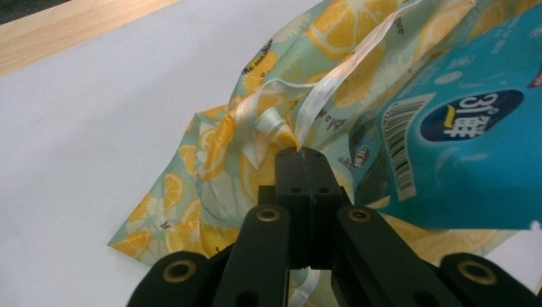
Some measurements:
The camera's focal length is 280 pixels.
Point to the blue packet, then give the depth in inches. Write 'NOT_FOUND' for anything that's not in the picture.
(462, 154), 3.5 in
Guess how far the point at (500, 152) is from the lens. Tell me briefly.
Estimated at 3.1 in.
